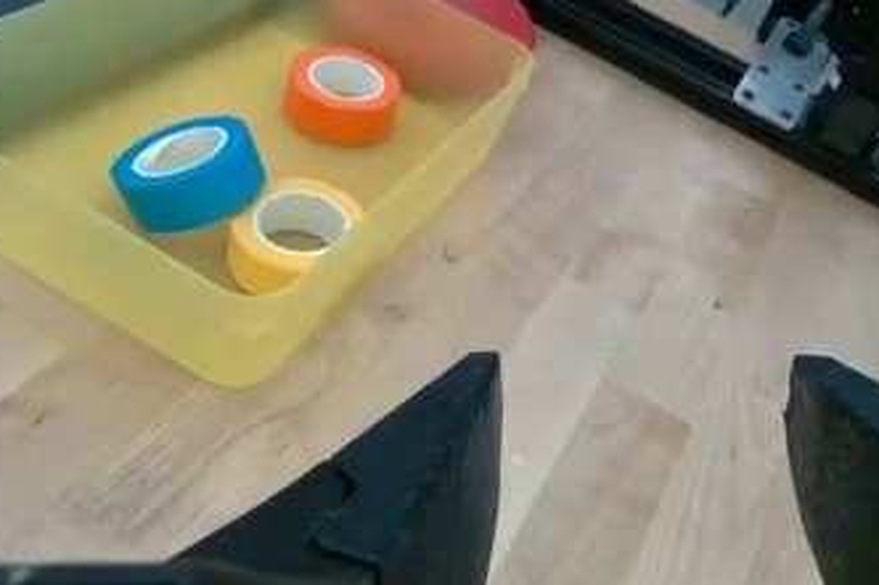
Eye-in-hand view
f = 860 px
**Question:** Which sideways nudge to the orange roll at (x=345, y=88) is the risky one with the blue tape roll at (x=191, y=173) nearby, left or right from the camera's view?
**Answer:** Left

**Question:** Which is nearer to bumping into the bottom border of the picture: the orange roll at (x=345, y=88) or the yellow roll at (x=303, y=213)?
**Answer:** The yellow roll

**Question:** Rotate the picture so its right edge becomes the top. Is the orange roll at (x=345, y=88) now below or above the blue tape roll at (x=191, y=173)?
**Answer:** Above

